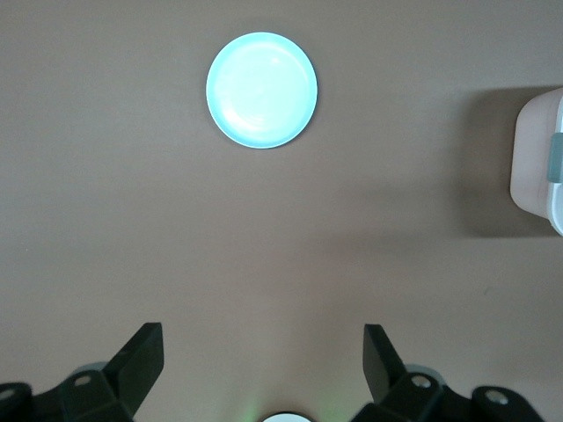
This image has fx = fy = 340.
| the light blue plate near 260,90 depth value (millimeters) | 573 |
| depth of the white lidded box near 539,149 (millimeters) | 492 |
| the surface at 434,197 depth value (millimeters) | 604 |
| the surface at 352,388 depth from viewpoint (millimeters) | 681 |
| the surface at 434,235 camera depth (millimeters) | 617 |
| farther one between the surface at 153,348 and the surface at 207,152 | surface at 207,152 |
